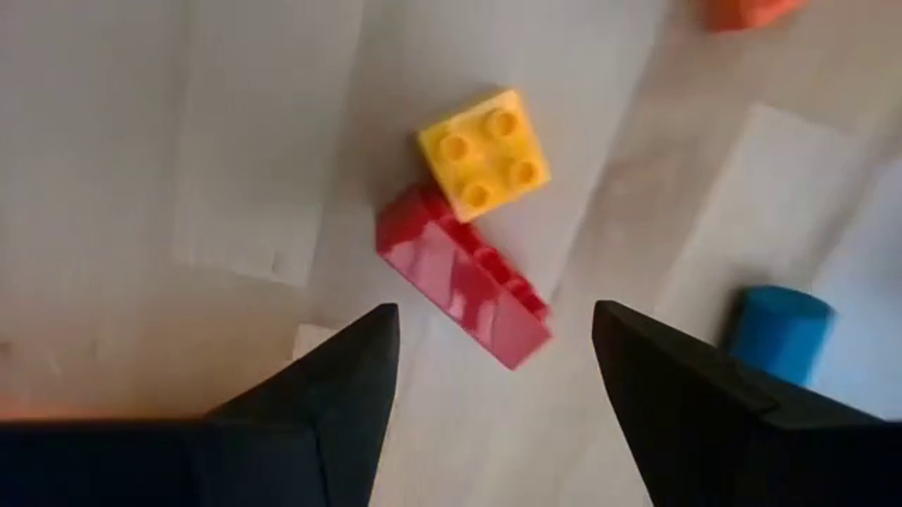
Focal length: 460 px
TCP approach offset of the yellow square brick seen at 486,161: 1.8 in
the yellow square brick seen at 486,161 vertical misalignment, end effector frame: up 1.3 in
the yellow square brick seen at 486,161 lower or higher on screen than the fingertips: higher
